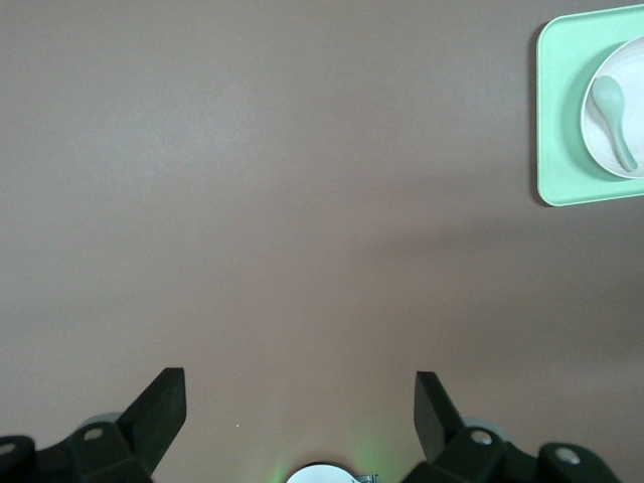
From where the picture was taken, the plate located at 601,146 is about 57.0 centimeters away.
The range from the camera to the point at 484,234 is 61.1 centimeters.
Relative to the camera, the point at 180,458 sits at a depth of 69.9 centimeters.
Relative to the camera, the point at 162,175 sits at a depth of 58.4 centimeters.
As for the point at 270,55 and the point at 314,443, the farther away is the point at 314,443.
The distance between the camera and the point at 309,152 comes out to 58.0 centimeters.
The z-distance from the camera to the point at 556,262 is 62.3 centimeters.
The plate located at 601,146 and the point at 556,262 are 18.4 centimeters apart.
